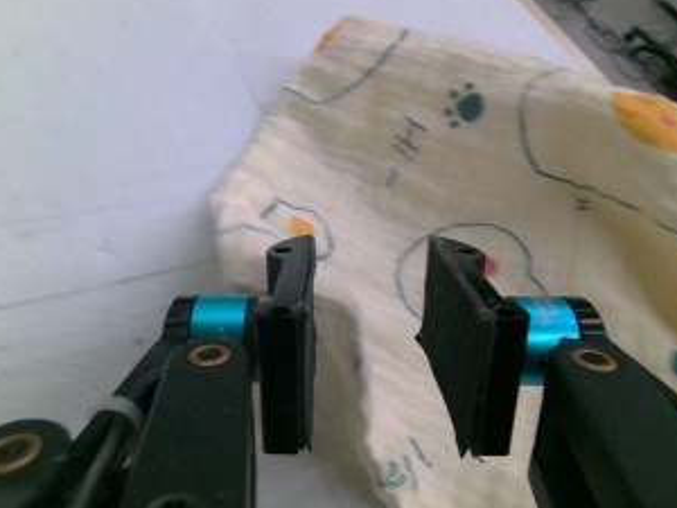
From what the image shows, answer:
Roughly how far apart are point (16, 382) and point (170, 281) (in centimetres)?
4.6

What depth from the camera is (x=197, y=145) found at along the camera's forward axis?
0.578 feet

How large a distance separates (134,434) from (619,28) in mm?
3717

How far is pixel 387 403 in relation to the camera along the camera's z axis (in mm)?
139

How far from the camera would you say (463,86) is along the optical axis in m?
0.182

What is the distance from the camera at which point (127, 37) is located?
19.1cm

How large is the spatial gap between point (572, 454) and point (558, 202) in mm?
126

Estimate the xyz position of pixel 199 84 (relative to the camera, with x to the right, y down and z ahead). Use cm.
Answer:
(-5.6, -6.8, 19.5)

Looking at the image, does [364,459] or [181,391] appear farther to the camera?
[364,459]

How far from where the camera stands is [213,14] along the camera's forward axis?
0.736ft

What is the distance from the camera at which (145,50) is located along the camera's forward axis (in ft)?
0.628

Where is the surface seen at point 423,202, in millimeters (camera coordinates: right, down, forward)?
(31, -19, 185)

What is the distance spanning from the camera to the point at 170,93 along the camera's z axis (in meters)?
0.184

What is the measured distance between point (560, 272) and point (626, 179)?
3.7 cm

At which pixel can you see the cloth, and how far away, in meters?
(547, 199), 0.176 meters

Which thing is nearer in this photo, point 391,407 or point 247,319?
point 247,319

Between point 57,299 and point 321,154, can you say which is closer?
point 57,299

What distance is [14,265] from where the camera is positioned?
4.91 inches
